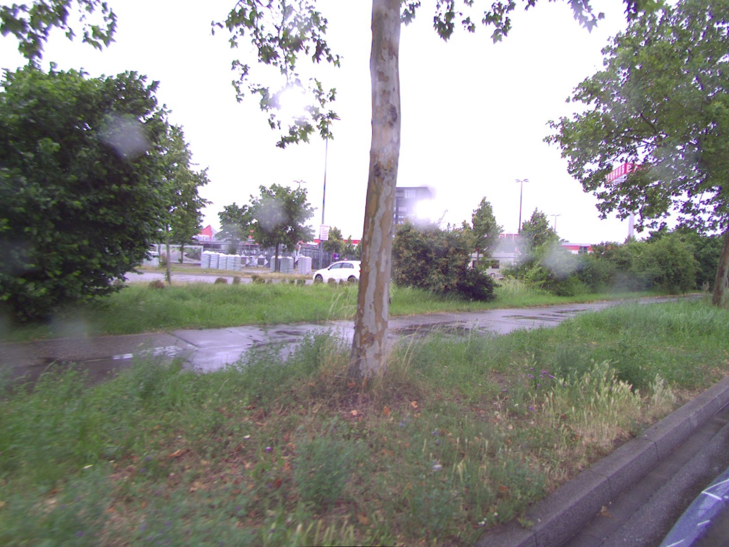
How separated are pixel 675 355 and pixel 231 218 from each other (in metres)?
54.0

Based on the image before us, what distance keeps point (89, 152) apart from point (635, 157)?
16.5 m

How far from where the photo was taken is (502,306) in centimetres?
1680

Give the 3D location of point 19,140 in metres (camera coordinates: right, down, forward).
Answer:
(-5.98, -2.21, 7.65)

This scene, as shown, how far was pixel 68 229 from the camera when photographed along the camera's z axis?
26.6ft

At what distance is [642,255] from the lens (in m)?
30.8

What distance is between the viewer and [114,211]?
7.80m

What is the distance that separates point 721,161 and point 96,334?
54.7ft

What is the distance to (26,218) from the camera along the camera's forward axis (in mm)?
7734

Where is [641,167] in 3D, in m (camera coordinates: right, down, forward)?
(9.57, -3.51, 15.83)

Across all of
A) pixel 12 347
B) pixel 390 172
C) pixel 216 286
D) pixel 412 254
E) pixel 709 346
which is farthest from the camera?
pixel 412 254

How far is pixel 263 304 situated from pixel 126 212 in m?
4.86

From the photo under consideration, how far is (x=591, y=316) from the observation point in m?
11.4

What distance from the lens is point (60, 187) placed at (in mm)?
7476

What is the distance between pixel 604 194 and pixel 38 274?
17.6 m

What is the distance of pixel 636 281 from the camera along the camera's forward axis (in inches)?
1165

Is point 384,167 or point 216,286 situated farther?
point 216,286

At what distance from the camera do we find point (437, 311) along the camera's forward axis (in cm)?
1446

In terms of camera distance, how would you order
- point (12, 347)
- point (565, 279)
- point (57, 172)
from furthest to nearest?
point (565, 279)
point (57, 172)
point (12, 347)

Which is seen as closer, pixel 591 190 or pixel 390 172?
pixel 390 172

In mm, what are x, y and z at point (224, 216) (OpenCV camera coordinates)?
(-17222, -6766, 55242)

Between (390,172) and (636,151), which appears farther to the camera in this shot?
(636,151)

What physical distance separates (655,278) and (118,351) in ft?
111
